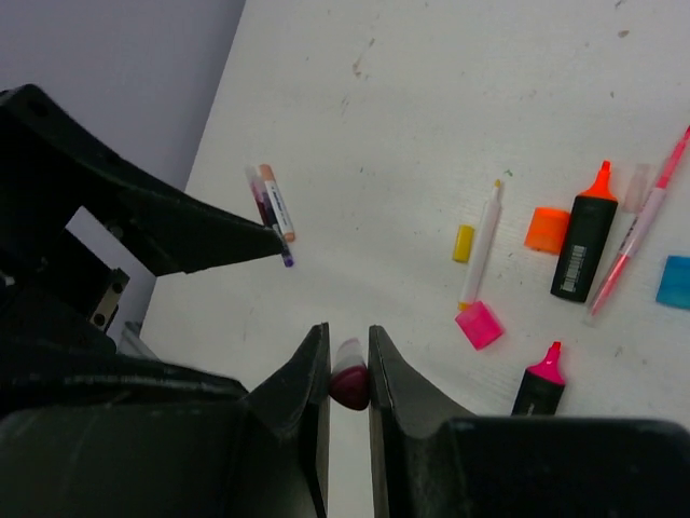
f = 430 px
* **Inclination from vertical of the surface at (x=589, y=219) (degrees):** 84
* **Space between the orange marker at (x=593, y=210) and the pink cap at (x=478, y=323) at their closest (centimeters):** 4.6
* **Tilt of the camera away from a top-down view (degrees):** 41
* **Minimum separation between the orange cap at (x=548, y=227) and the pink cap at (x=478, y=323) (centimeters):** 5.5
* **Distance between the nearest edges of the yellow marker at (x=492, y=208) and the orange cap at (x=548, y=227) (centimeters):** 2.9
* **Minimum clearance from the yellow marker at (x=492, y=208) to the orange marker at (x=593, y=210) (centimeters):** 5.7
